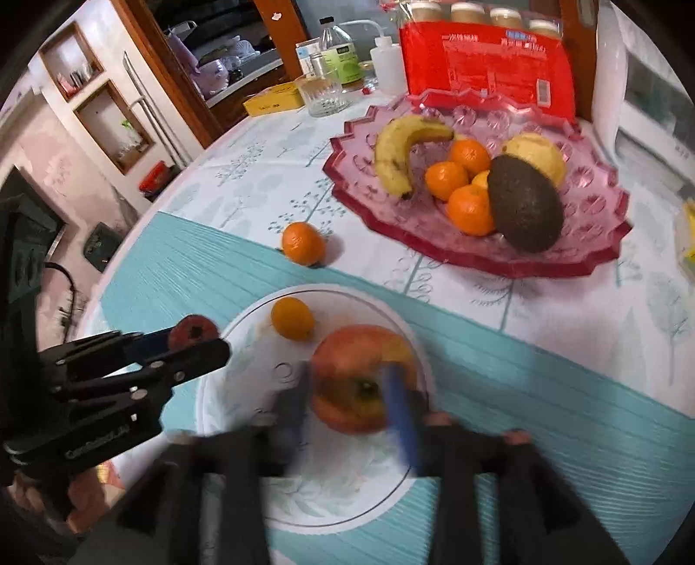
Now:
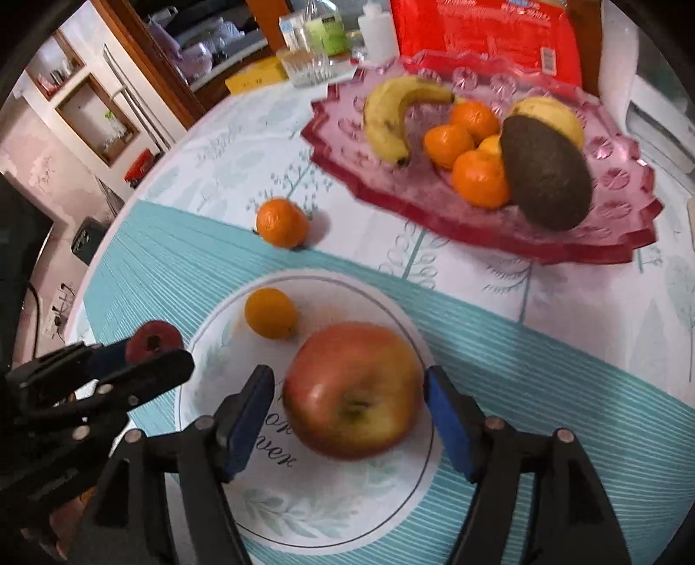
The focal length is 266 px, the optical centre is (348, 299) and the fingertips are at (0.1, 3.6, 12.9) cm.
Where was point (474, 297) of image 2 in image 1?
[462, 310]
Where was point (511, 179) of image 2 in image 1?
[495, 211]
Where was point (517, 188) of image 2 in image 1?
[499, 219]
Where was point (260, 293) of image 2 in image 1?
[283, 301]
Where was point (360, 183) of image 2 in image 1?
[371, 215]
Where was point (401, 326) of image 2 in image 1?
[402, 331]
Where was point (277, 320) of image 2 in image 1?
[297, 325]
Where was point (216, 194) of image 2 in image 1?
[239, 213]
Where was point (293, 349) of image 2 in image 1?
[311, 348]
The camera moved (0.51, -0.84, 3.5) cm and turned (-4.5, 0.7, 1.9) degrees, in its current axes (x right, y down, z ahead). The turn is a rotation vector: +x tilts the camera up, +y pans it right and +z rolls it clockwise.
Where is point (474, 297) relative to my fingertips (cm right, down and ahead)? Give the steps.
Match in image 1: (462, 310)
Lens distortion: small
With the camera's turn undone = (462, 310) rotated by (4.5, -0.7, -1.9) degrees = (458, 285)
Disparity in x = 458 - 474 = -16 px
Pixels from centre = 458 - 348 = 110 px
Depth = (focal length * move right - pixels from centre * move ahead) / disparity = (266 * 0.51 - 110 * 3.5) / (-16) = (135.66 - 385) / (-16) = -249.34 / (-16) = 15.6 cm
Right of the camera ≈ 8.0 cm
Down from the camera ≈ -0.1 cm
Offset = (right, down, depth) - fingertips = (8.0, -0.1, 15.6) - (0.1, 3.6, 12.9) = (7.9, -3.7, 2.7) cm
Between the fingers? no
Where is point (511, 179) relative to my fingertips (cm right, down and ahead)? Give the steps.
Match in image 1: (495, 211)
Lens distortion: too large to triangulate
Depth ≈ 12.0 cm
Right of the camera ≈ 9.4 cm
Down from the camera ≈ -6.9 cm
Offset = (right, down, depth) - fingertips = (9.4, -6.9, 12.0) - (0.1, 3.6, 12.9) = (9.3, -10.5, -0.9) cm
Between the fingers? no
